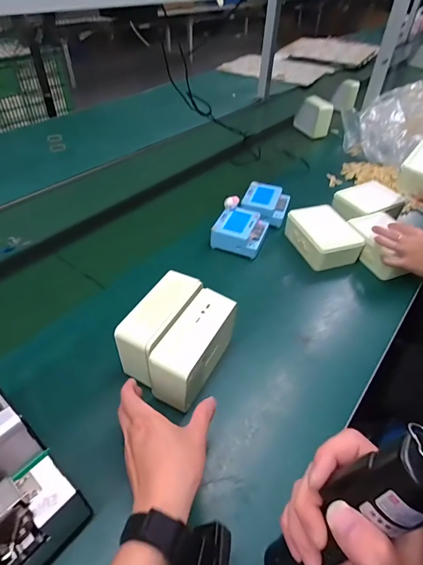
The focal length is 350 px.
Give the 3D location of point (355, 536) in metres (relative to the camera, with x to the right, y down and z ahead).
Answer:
(0.079, 0.140, 0.191)

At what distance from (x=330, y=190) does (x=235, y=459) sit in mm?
745

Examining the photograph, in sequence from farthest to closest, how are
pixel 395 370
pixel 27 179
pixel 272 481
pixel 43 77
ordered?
pixel 27 179 → pixel 43 77 → pixel 395 370 → pixel 272 481

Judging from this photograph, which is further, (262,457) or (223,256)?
(223,256)

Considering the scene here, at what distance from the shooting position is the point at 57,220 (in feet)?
3.119

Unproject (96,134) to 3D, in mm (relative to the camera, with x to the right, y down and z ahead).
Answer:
(-608, -777, 1829)

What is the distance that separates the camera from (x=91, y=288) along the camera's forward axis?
25.82 inches

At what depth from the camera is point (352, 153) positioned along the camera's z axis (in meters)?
1.092

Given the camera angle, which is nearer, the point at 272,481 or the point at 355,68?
the point at 272,481

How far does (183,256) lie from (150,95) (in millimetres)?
1494

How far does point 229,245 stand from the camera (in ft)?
2.289

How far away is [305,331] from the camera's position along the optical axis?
0.598 m

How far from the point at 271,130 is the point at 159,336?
100.6 cm

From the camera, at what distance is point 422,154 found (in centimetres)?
66.5

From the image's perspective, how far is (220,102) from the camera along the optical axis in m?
1.432

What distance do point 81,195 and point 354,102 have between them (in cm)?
108.5

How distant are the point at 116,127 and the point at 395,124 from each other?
1.431 meters

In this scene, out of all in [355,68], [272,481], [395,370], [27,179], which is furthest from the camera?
[355,68]

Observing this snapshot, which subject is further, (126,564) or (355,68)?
(355,68)

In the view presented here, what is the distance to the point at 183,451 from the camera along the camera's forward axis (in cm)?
32.1

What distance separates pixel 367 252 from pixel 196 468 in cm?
53.9

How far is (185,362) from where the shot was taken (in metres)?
0.413

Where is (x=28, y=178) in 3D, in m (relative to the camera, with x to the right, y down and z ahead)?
(-0.887, -0.503, 1.689)
